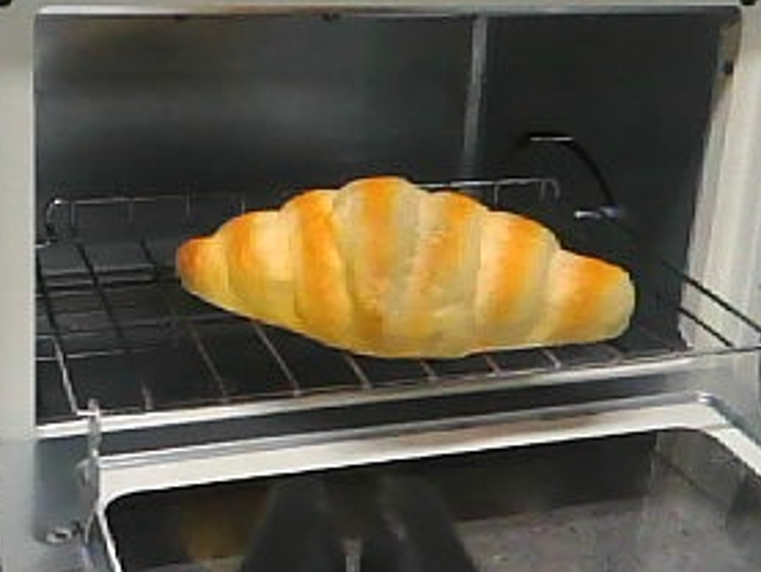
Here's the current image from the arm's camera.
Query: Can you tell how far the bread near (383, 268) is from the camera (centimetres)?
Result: 43.6 centimetres
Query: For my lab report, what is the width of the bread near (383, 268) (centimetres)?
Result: 5.7 centimetres
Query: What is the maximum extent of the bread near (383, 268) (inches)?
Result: 5.6 inches
